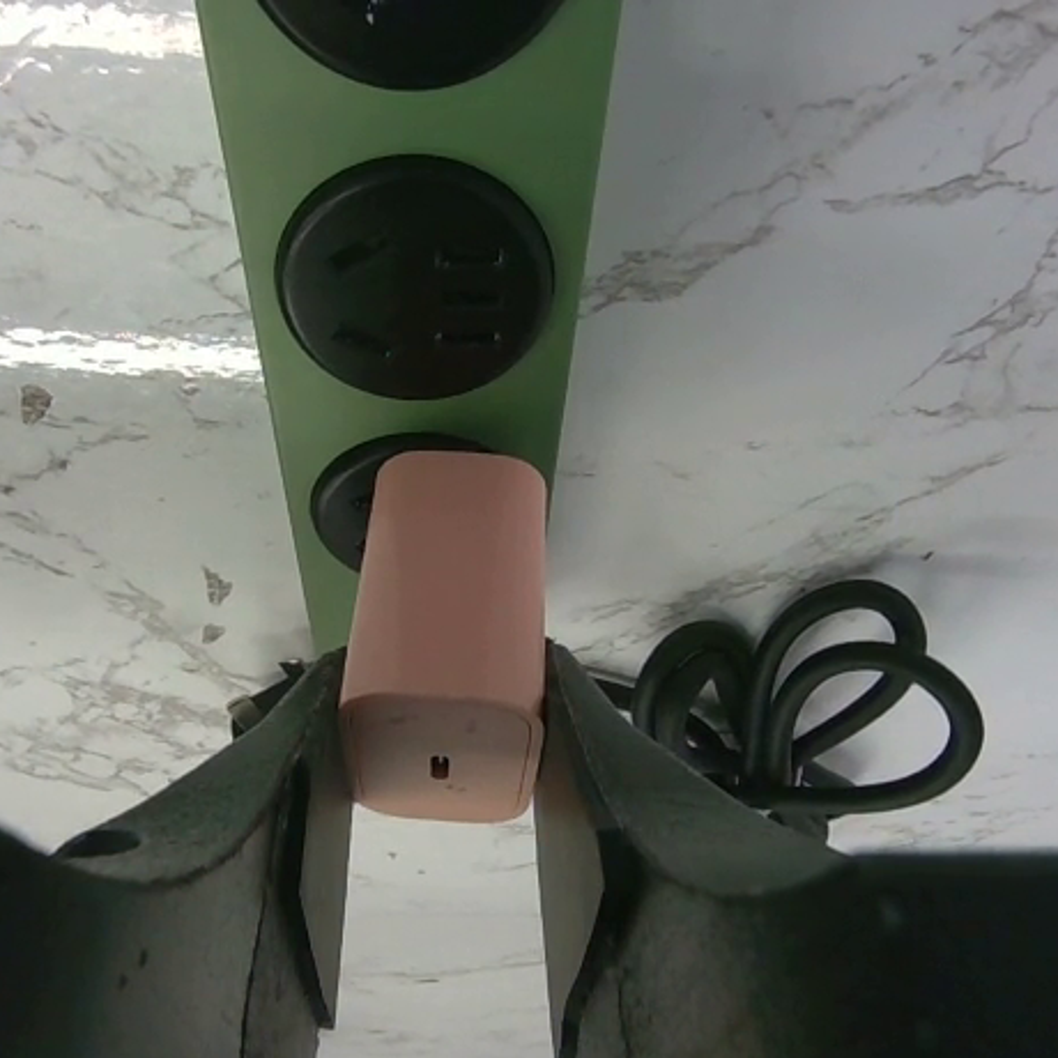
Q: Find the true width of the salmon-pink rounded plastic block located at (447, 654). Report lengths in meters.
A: 0.026
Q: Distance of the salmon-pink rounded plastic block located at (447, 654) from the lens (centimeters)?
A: 11.8
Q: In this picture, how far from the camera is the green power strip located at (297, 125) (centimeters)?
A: 10.2
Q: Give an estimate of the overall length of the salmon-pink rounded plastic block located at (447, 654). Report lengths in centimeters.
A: 5.5
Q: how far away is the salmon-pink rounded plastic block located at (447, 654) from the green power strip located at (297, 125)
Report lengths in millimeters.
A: 66
